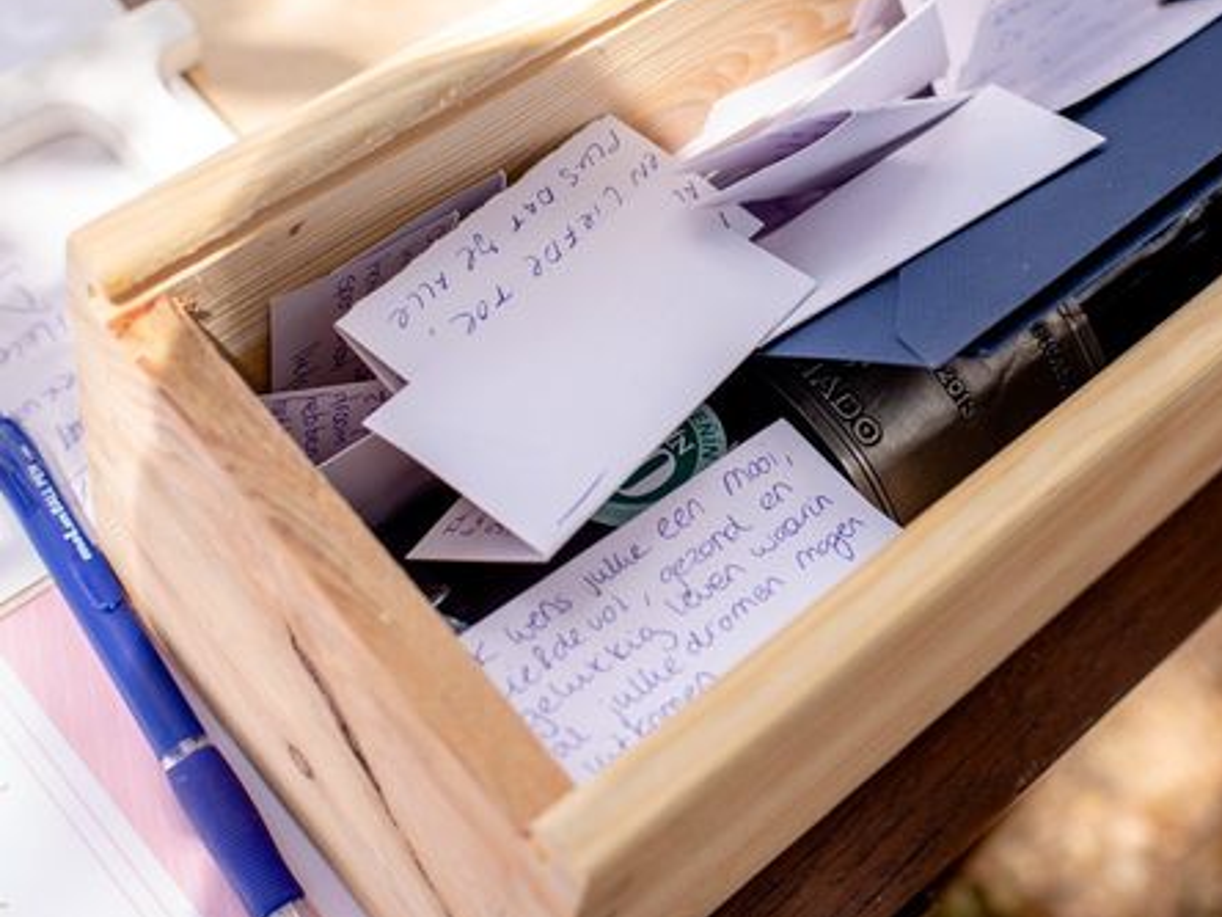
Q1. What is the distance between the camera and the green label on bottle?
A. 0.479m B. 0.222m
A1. A. 0.479m

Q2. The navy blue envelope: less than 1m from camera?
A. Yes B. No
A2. A. Yes

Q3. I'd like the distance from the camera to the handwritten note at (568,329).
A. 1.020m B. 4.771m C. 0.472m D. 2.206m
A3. C. 0.472m

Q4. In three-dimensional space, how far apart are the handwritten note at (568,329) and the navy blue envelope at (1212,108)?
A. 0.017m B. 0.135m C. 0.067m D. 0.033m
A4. B. 0.135m

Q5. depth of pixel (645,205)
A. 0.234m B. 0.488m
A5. B. 0.488m

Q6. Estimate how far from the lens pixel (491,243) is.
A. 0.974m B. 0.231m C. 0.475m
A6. C. 0.475m

